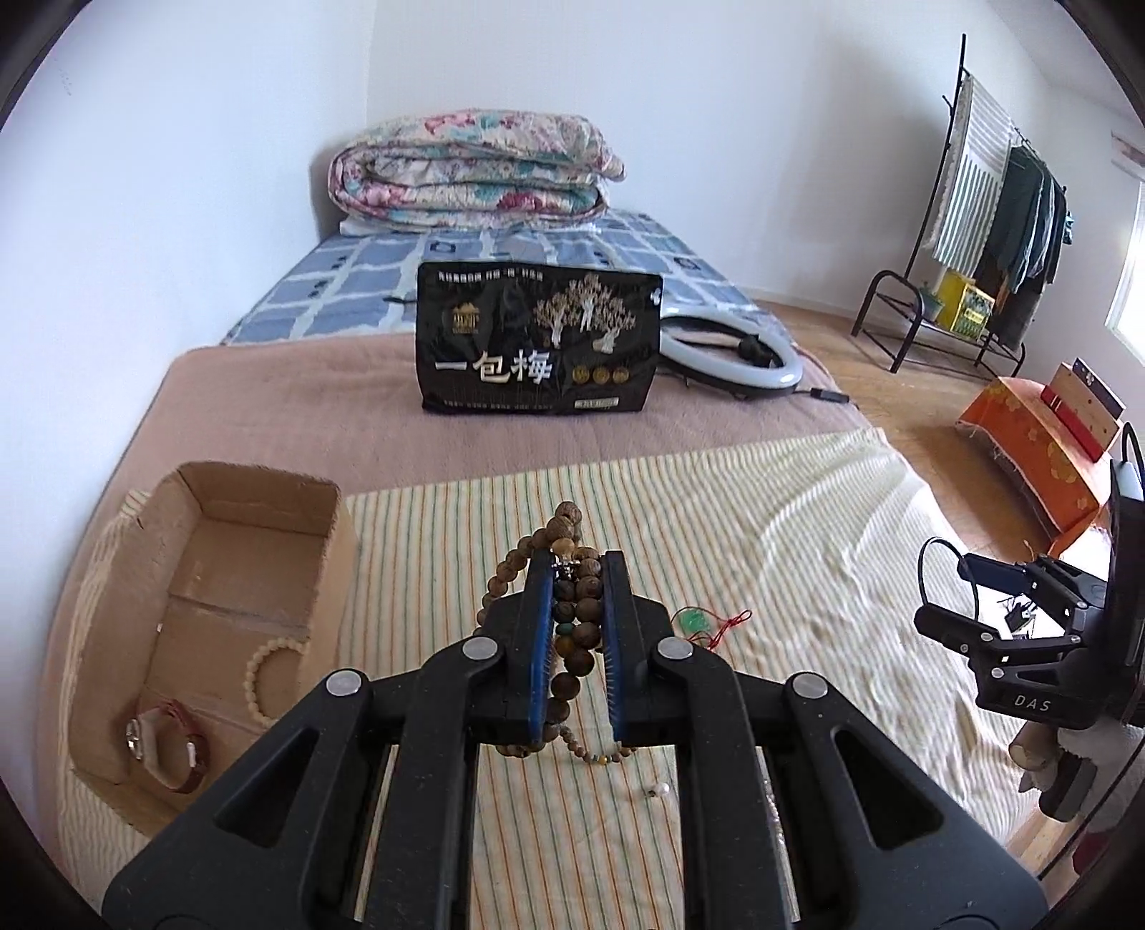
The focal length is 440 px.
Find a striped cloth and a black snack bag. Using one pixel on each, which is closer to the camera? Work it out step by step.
Striped cloth: pixel (809, 531), depth ≈ 36.5 cm
Black snack bag: pixel (510, 337), depth ≈ 40.2 cm
Compare the depths: 36.5 < 40.2
Closer to the camera: striped cloth
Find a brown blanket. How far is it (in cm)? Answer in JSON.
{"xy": [328, 408], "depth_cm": 41.3}
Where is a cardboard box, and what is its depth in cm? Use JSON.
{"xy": [236, 556], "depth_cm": 25.7}
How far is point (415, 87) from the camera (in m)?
1.026
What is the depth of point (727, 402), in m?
0.512
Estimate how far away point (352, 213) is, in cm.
88.4
